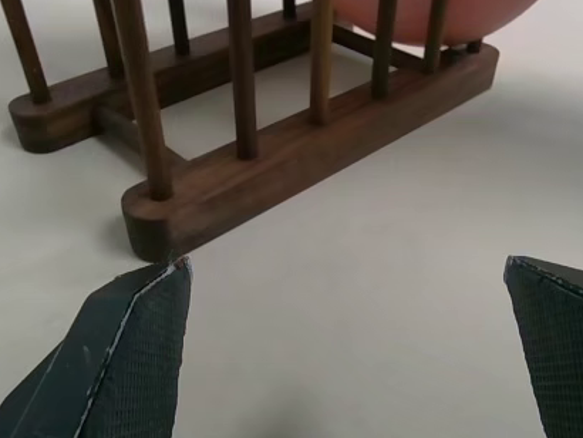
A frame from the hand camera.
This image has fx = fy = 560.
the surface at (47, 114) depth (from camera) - 0.240 meters
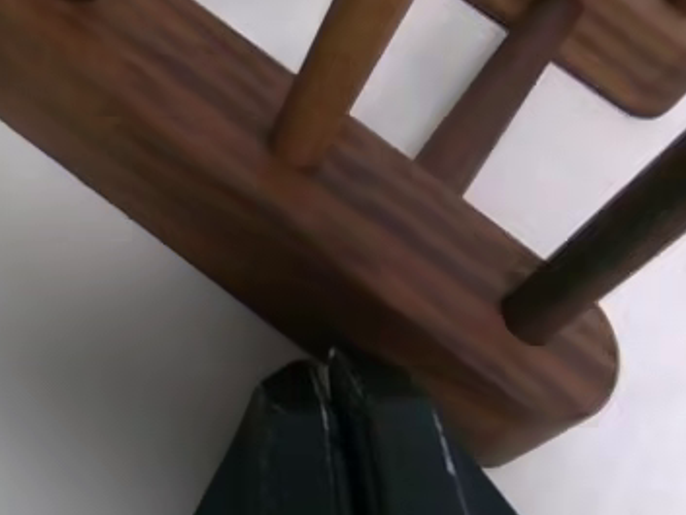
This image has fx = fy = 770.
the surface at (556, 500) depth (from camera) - 0.110 meters
